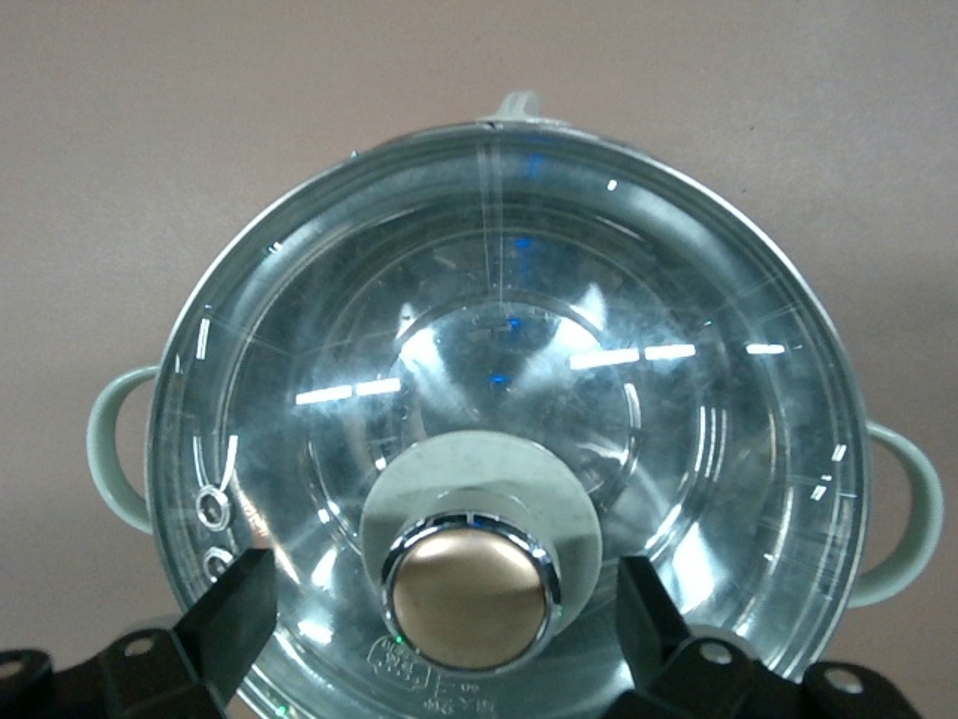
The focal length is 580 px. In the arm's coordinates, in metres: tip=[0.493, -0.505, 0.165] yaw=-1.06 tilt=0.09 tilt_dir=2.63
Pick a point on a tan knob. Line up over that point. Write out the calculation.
Tan knob: pixel (470, 602)
Where the gripper would land: (447, 585)
Error right in the picture ~ 0.009 m
Error up in the picture ~ 0.010 m (as if seen from straight overhead; perspective puts the point's pixel below the landing spot)
Picture right, in the arm's axes = (cos(yaw), sin(yaw)) = (cos(-1.06), sin(-1.06)) = (0.489, -0.872)
Picture up, in the arm's axes = (-sin(yaw), cos(yaw)) = (0.872, 0.489)
Move = error right * picture right + error up * picture up = 0.009 * (0.489, -0.872) + 0.010 * (0.872, 0.489) = (0.013, -0.003) m
New position = tip + move = (0.493, -0.505) + (0.013, -0.003) = (0.506, -0.508) m
Distance to move = sqrt(0.013**2 + (-0.003)**2) = 0.013 m
Already lined up (within 0.02 m)? 0.013 < 0.02, so yes
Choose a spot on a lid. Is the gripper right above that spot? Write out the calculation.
Lid: pixel (530, 283)
Where the gripper would land: (447, 585)
Error right in the picture ~ 0.023 m
Error up in the picture ~ 0.084 m
Picture right, in the arm's axes = (cos(yaw), sin(yaw)) = (cos(-1.06), sin(-1.06)) = (0.489, -0.872)
Picture up, in the arm's axes = (-sin(yaw), cos(yaw)) = (0.872, 0.489)
Move = error right * picture right + error up * picture up = 0.023 * (0.489, -0.872) + 0.084 * (0.872, 0.489) = (0.084, 0.021) m
New position = tip + move = (0.493, -0.505) + (0.084, 0.021) = (0.577, -0.484) m
Distance to move = sqrt(0.084**2 + 0.021**2) = 0.087 m
Lined up (within 0.02 m)? 0.087 >= 0.02, so no
